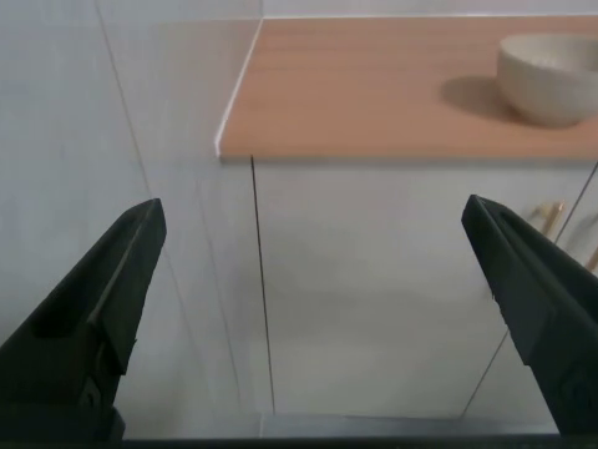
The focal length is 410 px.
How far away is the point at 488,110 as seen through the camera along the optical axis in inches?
19.64

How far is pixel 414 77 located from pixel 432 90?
0.173ft

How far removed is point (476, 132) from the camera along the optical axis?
0.45 m

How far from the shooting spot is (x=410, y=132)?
456mm

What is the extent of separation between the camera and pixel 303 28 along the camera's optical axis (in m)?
0.75

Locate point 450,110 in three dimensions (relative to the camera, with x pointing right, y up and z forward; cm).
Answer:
(18.3, 13.9, 50.0)

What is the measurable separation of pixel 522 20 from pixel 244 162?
0.68m

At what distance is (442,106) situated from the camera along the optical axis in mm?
507

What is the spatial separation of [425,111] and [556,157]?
0.15 m

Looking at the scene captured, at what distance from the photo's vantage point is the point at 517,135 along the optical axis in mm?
445

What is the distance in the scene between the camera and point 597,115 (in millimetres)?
458

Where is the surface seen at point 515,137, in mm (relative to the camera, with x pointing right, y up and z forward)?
(231, 92, 440)

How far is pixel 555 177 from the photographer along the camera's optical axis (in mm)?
424

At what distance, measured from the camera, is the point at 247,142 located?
447mm

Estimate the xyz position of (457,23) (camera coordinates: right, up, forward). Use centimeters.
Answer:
(30.1, 38.2, 78.0)

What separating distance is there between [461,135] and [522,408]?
0.58 m
